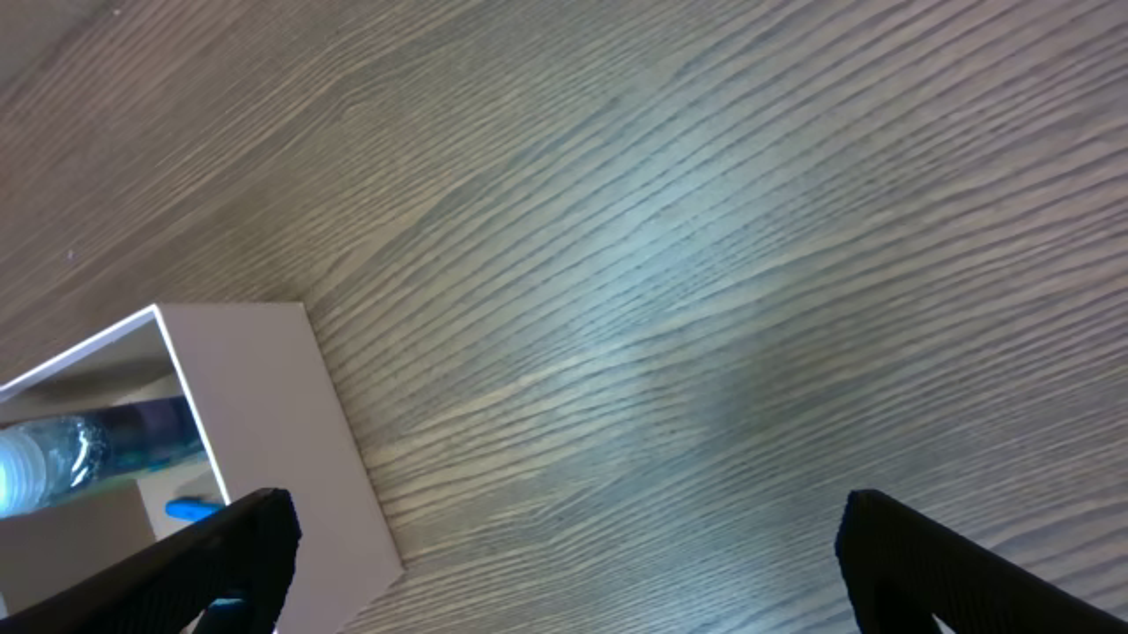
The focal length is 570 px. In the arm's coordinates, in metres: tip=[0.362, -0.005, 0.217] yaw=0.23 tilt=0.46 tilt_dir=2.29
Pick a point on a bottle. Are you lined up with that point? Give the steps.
Bottle: at (73, 449)
Where the gripper would land: (655, 369)
Gap right in the image ≈ -0.287 m
Gap up in the image ≈ -0.040 m
Image right, in the arm's axes = (cos(yaw), sin(yaw)) = (cos(0.23), sin(0.23)) = (0.974, 0.228)
Image up, in the arm's axes = (-sin(yaw), cos(yaw)) = (-0.228, 0.974)
Move = gap right · image right + gap up · image up = -0.287 · (0.974, 0.228) + (-0.040) · (-0.228, 0.974) = (-0.270, -0.104) m
Goal = tip + move = (0.362, -0.005) + (-0.270, -0.104) = (0.092, -0.109) m
Length of the move = √((-0.270)² + (-0.104)²) = 0.289 m
Lined up (within 0.02 m)? 0.289 ≥ 0.02, so no
